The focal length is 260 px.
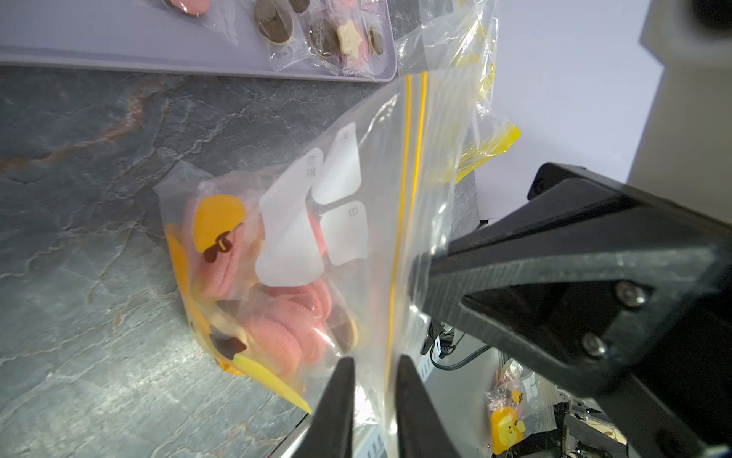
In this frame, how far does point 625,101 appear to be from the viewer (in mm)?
478

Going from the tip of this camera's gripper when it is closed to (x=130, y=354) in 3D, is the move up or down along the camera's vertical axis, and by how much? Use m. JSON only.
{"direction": "down", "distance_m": 0.023}

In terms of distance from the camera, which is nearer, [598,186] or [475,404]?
[598,186]

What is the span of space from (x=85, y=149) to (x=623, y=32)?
738 millimetres

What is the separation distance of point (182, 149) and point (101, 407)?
151mm

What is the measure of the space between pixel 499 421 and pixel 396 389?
77.7cm

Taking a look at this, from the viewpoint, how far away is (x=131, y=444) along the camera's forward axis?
0.515 feet

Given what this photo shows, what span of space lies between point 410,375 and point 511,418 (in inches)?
31.57

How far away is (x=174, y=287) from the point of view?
173 mm

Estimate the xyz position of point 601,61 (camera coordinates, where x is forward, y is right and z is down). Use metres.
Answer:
(0.479, 0.432, -0.286)

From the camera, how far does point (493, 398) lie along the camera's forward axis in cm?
67.5

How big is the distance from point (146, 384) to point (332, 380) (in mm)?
160

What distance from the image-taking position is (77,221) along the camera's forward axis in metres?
0.141

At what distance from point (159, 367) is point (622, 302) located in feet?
0.782

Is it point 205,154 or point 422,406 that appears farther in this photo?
point 205,154

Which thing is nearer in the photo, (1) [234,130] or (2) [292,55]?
(1) [234,130]

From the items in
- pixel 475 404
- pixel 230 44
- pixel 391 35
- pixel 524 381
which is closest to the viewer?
pixel 230 44

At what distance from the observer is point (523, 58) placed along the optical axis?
53.5 cm

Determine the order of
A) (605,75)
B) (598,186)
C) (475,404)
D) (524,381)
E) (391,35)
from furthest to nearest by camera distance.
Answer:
1. (524,381)
2. (475,404)
3. (605,75)
4. (391,35)
5. (598,186)

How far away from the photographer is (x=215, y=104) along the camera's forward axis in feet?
0.632

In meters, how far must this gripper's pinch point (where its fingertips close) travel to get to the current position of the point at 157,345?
0.156

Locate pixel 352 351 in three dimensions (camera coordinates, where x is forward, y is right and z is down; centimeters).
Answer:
(9.4, -0.6, 4.3)

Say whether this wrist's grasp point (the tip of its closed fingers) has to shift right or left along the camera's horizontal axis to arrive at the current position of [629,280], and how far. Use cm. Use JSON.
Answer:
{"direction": "right", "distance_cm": 7.2}

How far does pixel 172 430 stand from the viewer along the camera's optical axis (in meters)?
0.172

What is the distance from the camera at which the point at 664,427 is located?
70 millimetres

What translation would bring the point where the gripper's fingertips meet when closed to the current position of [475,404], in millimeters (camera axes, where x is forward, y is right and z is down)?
(521, 255, 351)

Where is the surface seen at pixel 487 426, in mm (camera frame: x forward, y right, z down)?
(666, 307, 486)
